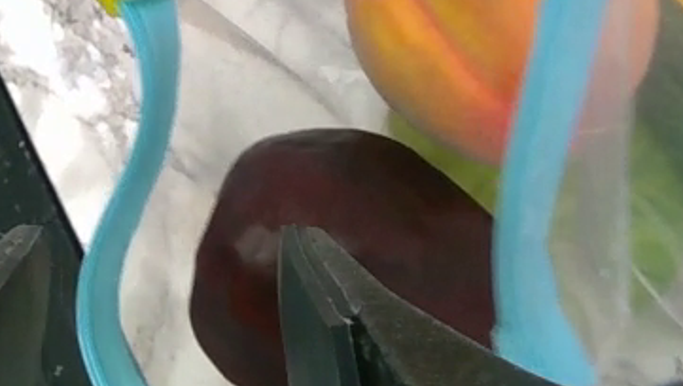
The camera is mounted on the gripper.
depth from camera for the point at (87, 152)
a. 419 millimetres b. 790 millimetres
a
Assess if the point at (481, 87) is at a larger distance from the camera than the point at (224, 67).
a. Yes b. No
b
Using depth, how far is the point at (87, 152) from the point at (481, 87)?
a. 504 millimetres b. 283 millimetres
b
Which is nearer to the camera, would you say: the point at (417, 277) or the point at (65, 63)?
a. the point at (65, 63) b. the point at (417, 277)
b
